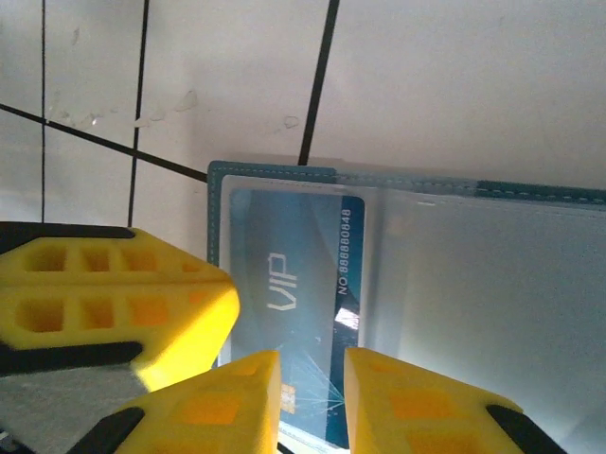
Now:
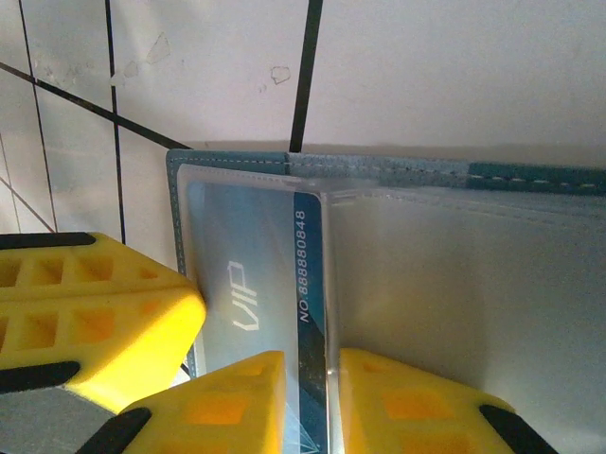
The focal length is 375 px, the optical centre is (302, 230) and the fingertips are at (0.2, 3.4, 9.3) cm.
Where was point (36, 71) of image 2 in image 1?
[49, 114]
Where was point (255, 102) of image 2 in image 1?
[270, 140]
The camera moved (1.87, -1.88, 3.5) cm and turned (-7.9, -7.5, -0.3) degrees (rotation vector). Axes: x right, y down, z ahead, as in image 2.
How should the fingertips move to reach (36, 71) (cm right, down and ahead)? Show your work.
In image 1: (49, 114)
Lens distortion: small
With the camera's turn undone = (49, 114) rotated by (7.9, 7.5, 0.3) degrees = (105, 65)
Shift in x = 105 - 36 = 69 px
Pixels from centre = 105 - 302 = -197 px
Depth = (focal length · move right - pixels from centre · move ahead) / shift = (375 · 1.87 - (-197) · 3.5) / 69 = (701.25 - (-689.5)) / 69 = 1390.75 / 69 = 20.2 cm
Right of the camera ≈ -14.6 cm
Down from the camera ≈ -8.7 cm
From the fingertips = (right, down, depth) - fingertips = (-14.6, -8.7, 20.2) - (0.2, 3.4, 9.3) = (-14.8, -12.1, 10.9) cm
Between the fingers? no
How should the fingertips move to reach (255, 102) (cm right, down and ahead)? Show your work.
In image 1: (270, 140)
Lens distortion: small
With the camera's turn undone = (270, 140) rotated by (7.9, 7.5, 0.3) degrees = (320, 83)
Shift in x = 320 - 255 = 65 px
Pixels from centre = 320 - 302 = 18 px
Depth = (focal length · move right - pixels from centre · move ahead) / shift = (375 · 1.87 - 18 · 3.5) / 65 = (701.25 - 63) / 65 = 638.25 / 65 = 9.8 cm
Right of the camera = (x - centre x) · depth / focal length = (255 - 302) · 9.8 / 375 = -1.2 cm
Down from the camera = (y - centre y) · depth / focal length = (102 - 230) · 9.8 / 375 = -3.3 cm
From the fingertips = (right, down, depth) - fingertips = (-1.2, -3.3, 9.8) - (0.2, 3.4, 9.3) = (-1.4, -6.7, 0.5) cm
Between the fingers? no
